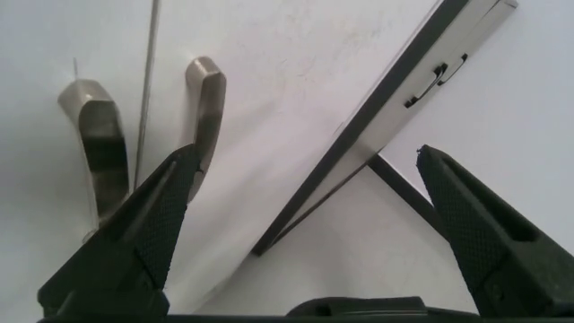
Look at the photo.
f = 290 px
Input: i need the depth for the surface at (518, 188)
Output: About 84.9 centimeters
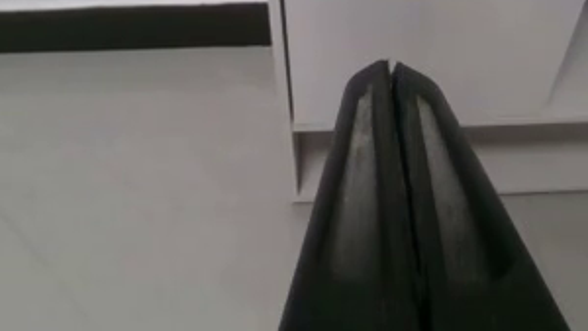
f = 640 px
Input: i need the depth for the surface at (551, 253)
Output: About 58.9 centimeters
